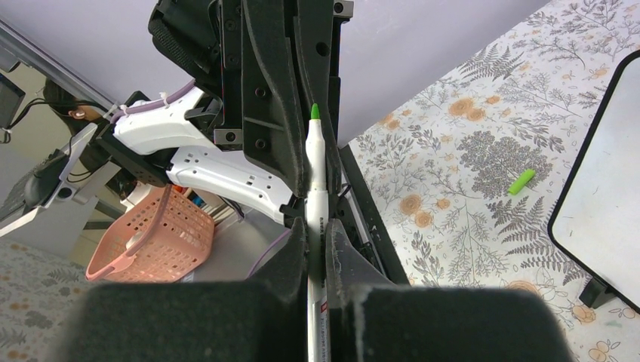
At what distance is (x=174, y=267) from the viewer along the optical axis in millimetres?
791

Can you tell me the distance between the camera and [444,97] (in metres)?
0.653

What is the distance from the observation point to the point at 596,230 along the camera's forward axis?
1.038 ft

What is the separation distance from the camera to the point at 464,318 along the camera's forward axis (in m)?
0.032

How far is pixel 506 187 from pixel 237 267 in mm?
555

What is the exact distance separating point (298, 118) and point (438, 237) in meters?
0.398

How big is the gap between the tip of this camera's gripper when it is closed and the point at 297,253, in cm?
5.1

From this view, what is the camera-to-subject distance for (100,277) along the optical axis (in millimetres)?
735

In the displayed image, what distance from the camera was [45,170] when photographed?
1.839 feet

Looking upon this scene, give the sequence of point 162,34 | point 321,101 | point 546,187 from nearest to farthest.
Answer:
point 321,101
point 162,34
point 546,187

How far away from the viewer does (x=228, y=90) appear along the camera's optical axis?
0.199 meters

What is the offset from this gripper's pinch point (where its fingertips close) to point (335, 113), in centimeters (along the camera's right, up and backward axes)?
(0.9, 6.4, -5.8)

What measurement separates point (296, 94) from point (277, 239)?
1.914 feet

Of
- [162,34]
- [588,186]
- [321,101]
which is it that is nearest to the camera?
[321,101]

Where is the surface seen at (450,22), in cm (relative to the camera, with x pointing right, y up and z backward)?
(26.7, 34.0, -67.7)

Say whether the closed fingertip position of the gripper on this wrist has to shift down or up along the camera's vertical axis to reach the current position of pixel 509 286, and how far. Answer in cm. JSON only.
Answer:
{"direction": "down", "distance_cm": 10.9}

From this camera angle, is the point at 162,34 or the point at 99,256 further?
the point at 99,256

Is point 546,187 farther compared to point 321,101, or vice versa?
point 546,187

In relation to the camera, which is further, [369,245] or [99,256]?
[99,256]

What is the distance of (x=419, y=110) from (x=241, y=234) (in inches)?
19.62

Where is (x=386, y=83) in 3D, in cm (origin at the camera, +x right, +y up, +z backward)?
(14.4, 23.0, -73.9)

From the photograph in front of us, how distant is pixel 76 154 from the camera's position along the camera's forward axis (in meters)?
0.571

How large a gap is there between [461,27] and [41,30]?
0.797 meters

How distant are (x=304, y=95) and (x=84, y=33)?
63.6cm

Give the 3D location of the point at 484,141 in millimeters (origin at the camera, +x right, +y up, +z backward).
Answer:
(265, 71, -534)

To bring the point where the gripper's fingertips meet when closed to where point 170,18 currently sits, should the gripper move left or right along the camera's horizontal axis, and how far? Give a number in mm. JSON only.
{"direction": "left", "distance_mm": 109}

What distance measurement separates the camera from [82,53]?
1.957ft
